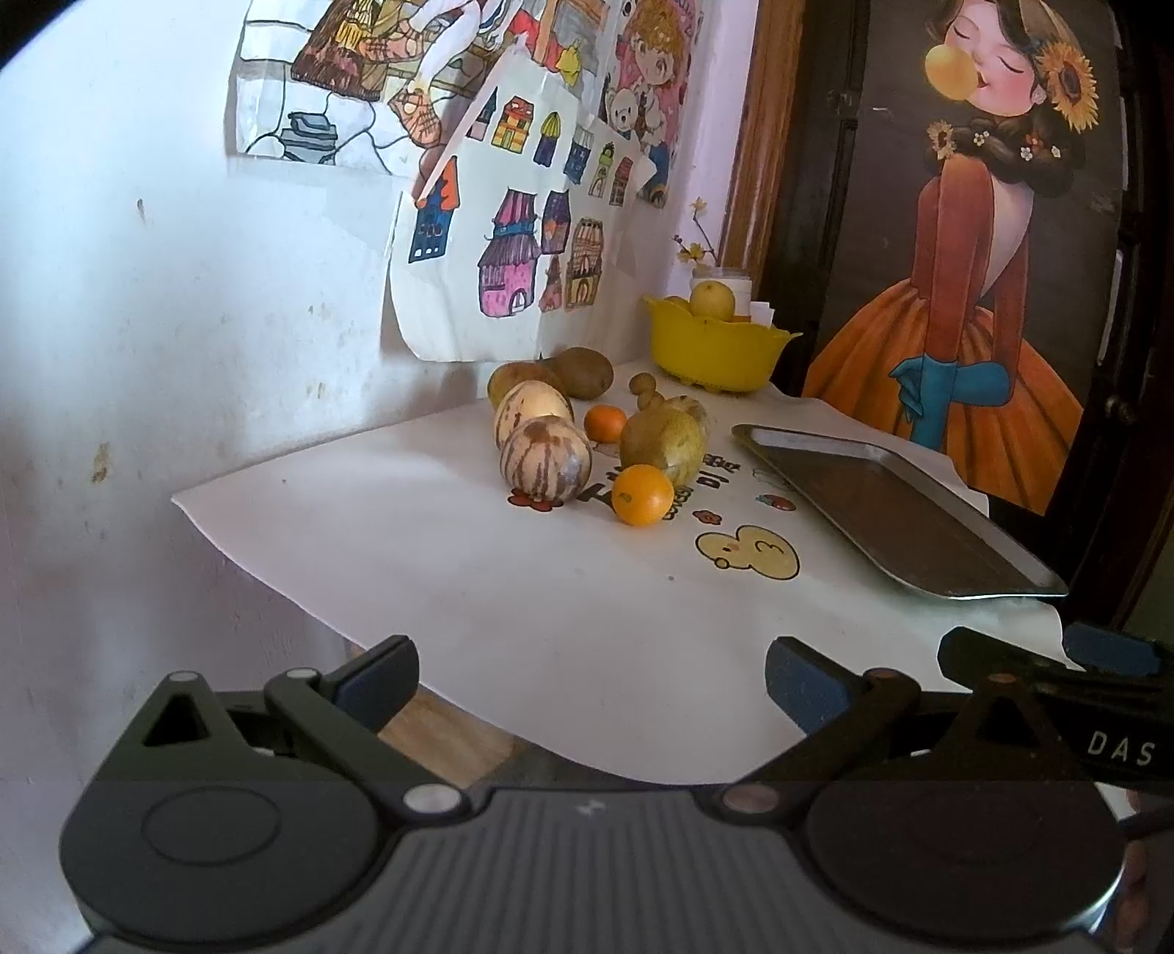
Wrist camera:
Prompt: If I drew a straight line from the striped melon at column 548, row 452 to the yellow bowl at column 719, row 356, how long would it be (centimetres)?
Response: 42.8

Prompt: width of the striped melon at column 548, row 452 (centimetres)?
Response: 5.0

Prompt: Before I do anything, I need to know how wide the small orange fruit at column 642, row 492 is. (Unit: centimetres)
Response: 3.4

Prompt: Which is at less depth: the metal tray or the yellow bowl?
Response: metal tray

